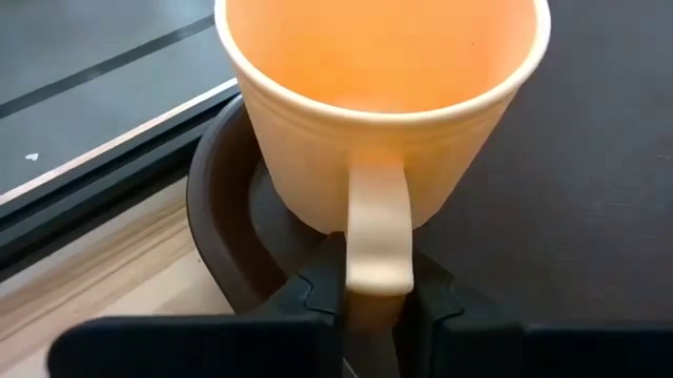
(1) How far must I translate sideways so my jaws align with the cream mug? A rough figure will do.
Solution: Right by 9 mm
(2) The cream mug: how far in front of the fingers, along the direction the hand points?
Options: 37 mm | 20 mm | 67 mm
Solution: 67 mm
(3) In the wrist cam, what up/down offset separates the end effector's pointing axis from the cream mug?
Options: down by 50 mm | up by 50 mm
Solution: up by 50 mm
